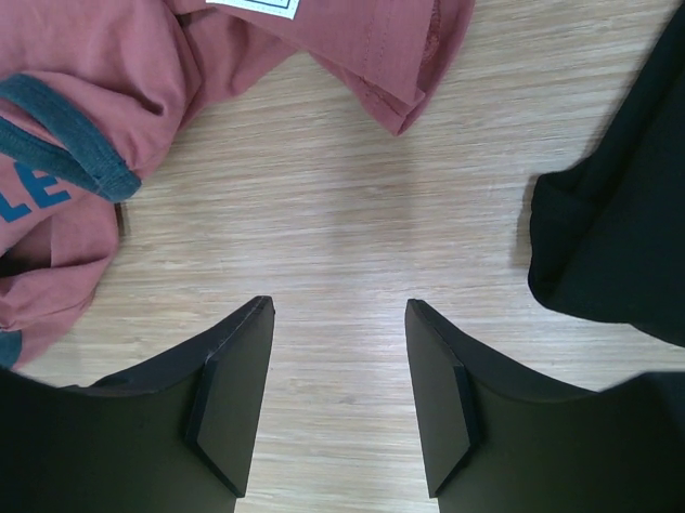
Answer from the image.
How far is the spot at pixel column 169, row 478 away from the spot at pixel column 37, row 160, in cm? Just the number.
19.0
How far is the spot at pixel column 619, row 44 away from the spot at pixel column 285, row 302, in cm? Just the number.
20.3
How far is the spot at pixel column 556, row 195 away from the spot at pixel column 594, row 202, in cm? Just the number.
1.6
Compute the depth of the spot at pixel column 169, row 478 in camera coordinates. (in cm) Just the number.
6.8
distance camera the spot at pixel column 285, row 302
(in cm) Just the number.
24.7
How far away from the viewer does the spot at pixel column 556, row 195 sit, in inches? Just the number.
7.5
